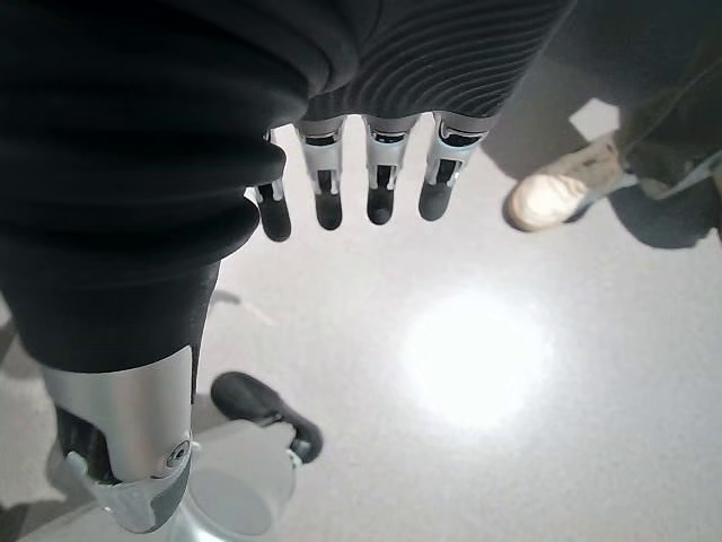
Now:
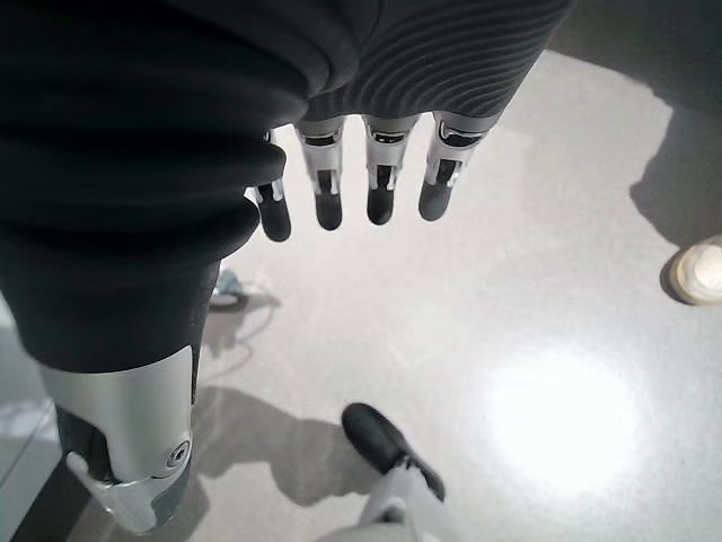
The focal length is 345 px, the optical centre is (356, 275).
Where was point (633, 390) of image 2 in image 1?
[484, 314]
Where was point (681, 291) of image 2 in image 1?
[519, 220]
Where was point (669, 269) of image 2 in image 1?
[508, 202]
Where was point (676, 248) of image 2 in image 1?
[514, 183]
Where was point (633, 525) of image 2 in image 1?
[490, 434]
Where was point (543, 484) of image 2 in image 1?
[412, 414]
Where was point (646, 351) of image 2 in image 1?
[494, 278]
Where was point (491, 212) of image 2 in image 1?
[351, 160]
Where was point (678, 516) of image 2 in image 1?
[527, 419]
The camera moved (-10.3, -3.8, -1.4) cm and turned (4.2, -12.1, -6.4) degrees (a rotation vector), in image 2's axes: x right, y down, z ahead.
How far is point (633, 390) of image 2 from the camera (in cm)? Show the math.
In image 1: (484, 314)
Lens distortion: small
Corrected for the turn = (484, 314) rotated by (-4.2, 12.1, 6.4) degrees = (570, 366)
Disparity in x = 570 - 633 = -63 px
Pixels from centre = 570 - 356 = 214 px
Depth = (focal length * move right - pixels from centre * move ahead) / disparity = (345 * (-10.3) - 214 * (-1.4)) / (-63) = (-3553.5 - (-299.6)) / (-63) = -3253.9 / (-63) = 51.6 cm
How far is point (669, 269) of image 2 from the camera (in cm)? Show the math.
In image 1: (508, 202)
Lens distortion: small
Corrected for the turn = (508, 202) rotated by (-4.2, 12.1, 6.4) degrees = (610, 244)
Disparity in x = 610 - 669 = -59 px
Pixels from centre = 610 - 356 = 254 px
Depth = (focal length * move right - pixels from centre * move ahead) / disparity = (345 * (-10.3) - 254 * (-1.4)) / (-59) = (-3553.5 - (-355.6)) / (-59) = -3197.9 / (-59) = 54.2 cm
